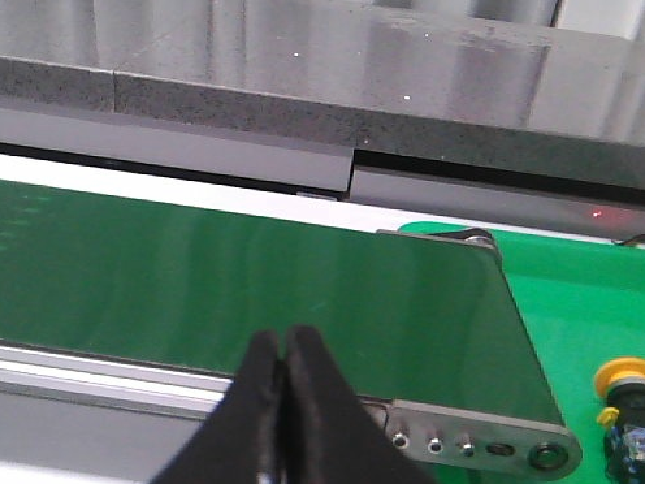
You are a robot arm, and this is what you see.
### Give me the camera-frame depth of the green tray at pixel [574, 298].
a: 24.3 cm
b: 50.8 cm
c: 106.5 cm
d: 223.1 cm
b: 50.8 cm

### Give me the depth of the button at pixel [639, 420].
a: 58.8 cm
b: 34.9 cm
b: 34.9 cm

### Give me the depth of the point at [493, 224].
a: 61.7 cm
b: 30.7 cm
a: 61.7 cm

